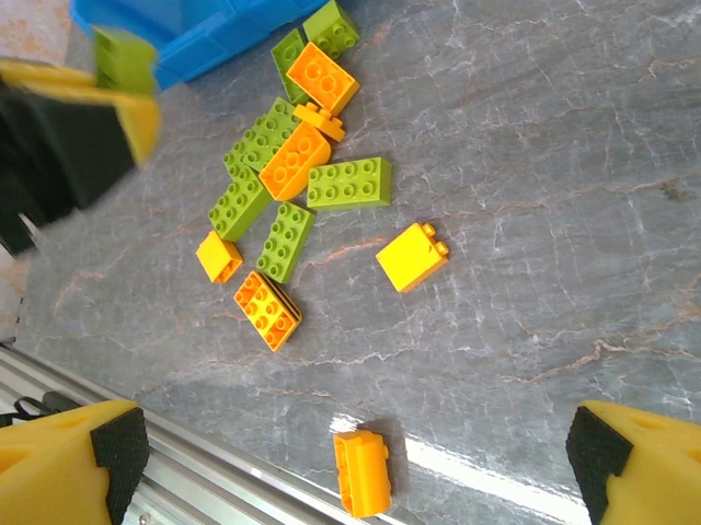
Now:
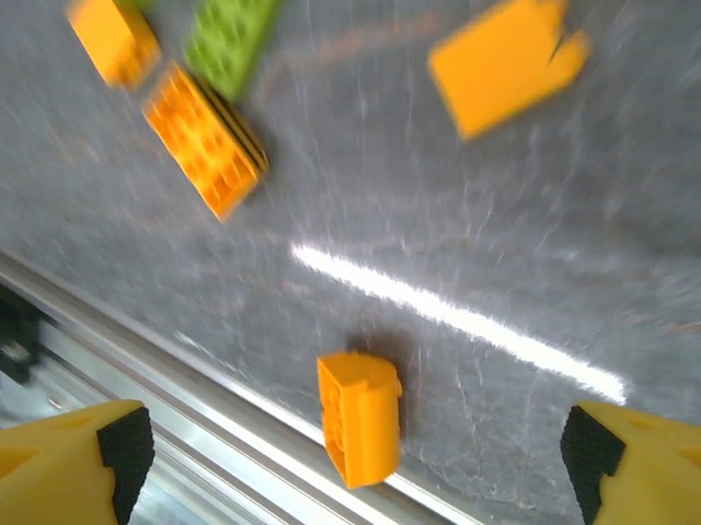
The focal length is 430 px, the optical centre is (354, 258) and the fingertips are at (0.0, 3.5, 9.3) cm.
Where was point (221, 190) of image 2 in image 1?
[275, 332]
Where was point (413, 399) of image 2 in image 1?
[397, 462]
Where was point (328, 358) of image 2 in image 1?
[340, 433]
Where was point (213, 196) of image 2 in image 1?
[269, 336]
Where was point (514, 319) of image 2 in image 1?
[446, 393]
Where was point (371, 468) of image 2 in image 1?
[369, 502]
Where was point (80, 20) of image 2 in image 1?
[201, 250]
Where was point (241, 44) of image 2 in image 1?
[286, 256]
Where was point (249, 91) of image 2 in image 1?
[290, 279]
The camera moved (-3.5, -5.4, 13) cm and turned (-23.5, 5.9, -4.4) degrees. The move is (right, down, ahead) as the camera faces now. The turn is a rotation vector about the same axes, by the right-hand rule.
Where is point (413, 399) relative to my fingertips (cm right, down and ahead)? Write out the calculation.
Match in image 1: (397, 462)
Lens distortion: small
Corrected for the turn = (397, 462) rotated by (23.5, -5.9, 4.4) degrees = (342, 273)
Shift in y = 273 - 399 = -126 px
Pixels from centre = 273 - 258 = 15 px
Depth = (focal length · move down - pixels from centre · move ahead) / shift = (430 · (-5.4) - 15 · 13) / (-126) = (-2322 - 195) / (-126) = -2517 / (-126) = 20.0 cm
Right of the camera = (x - centre x) · depth / focal length = (413 - 354) · 20.0 / 430 = 2.7 cm
Down from the camera = (y - centre y) · depth / focal length = (399 - 258) · 20.0 / 430 = 6.6 cm
From the fingertips = (right, down, depth) - fingertips = (2.7, 6.6, 20.0) - (0.0, 3.5, 9.3) = (2.7, 3.1, 10.7) cm
Between the fingers? no
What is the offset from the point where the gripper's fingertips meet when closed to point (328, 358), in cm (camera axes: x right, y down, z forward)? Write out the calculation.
Match in image 1: (340, 433)
Lens distortion: small
Corrected for the turn = (340, 433) rotated by (23.5, -5.9, 4.4) degrees = (291, 245)
Shift in y = 245 - 358 = -113 px
Pixels from centre = 245 - 258 = -13 px
Depth = (focal length · move down - pixels from centre · move ahead) / shift = (430 · (-5.4) - (-13) · 13) / (-113) = (-2322 - (-169)) / (-113) = -2153 / (-113) = 19.1 cm
Right of the camera = (x - centre x) · depth / focal length = (328 - 354) · 19.1 / 430 = -1.2 cm
Down from the camera = (y - centre y) · depth / focal length = (358 - 258) · 19.1 / 430 = 4.4 cm
From the fingertips = (right, down, depth) - fingertips = (-1.2, 4.4, 19.1) - (0.0, 3.5, 9.3) = (-1.2, 0.9, 9.8) cm
Between the fingers? no
